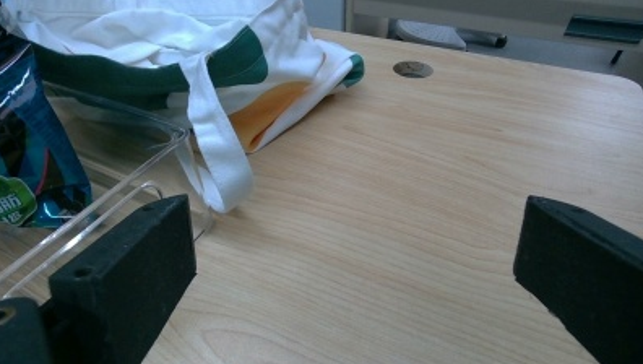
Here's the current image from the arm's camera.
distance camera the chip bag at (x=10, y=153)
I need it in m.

0.195 m

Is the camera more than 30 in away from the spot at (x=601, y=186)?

no

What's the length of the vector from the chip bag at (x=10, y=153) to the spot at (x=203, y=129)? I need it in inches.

4.3 in

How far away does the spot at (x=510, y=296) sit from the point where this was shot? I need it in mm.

208 mm

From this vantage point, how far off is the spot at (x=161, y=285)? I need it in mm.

79 mm

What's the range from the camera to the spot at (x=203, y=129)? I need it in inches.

7.4 in

